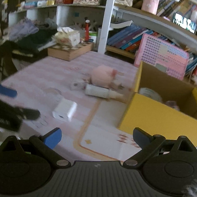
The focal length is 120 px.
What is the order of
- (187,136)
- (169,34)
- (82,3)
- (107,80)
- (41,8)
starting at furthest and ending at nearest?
(41,8) → (169,34) → (82,3) → (107,80) → (187,136)

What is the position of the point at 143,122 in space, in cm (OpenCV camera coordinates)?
(10.0, 5.3, 24.3)

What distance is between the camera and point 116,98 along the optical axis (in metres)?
0.365

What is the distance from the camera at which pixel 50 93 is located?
0.345m

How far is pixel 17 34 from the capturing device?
1.831ft

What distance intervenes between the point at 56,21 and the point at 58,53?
44.2 centimetres

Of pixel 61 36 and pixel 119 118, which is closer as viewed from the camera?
pixel 119 118

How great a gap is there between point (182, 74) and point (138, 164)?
0.720 m

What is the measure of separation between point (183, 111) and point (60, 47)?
63.6cm

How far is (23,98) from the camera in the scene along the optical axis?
305 millimetres

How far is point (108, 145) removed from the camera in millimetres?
249

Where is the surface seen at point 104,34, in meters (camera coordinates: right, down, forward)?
(0.038, -0.378, 0.620)

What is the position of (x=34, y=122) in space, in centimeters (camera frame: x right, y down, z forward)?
(-15.8, 5.8, 25.5)

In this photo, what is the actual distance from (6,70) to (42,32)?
0.359 metres

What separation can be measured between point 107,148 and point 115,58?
1.836 ft

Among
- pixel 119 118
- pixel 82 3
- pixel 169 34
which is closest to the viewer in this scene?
pixel 119 118

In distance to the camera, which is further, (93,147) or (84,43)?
(84,43)

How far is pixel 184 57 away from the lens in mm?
533

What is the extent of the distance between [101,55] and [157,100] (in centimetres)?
43.4

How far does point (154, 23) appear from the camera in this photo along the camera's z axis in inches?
25.47

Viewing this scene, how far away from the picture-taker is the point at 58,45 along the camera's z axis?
56.8 centimetres

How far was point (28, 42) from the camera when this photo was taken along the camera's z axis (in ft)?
1.731

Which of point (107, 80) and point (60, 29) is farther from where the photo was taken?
point (60, 29)
